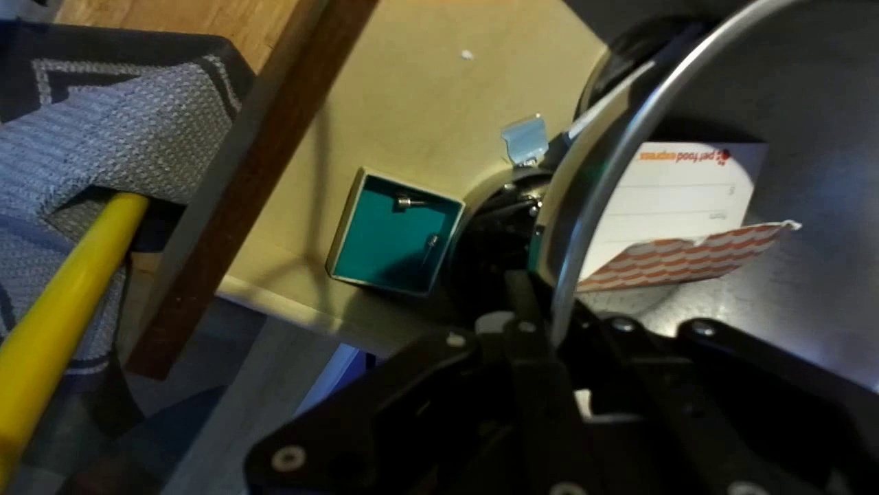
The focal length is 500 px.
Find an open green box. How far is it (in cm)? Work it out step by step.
Pixel: (394, 236)
Edges: (380, 289), (412, 186)
Apparent span = √((412 - 380)² + (289 - 186)²) = 108 px
Physical span ≈ 7.4 cm
Distance = focal length · physical span / apparent span = 500 · 7.4 / 108 = 34.3 cm
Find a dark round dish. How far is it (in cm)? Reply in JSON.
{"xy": [494, 240], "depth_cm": 35.0}
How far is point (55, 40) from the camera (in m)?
1.044
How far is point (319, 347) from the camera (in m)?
1.632
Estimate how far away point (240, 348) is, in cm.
155.5
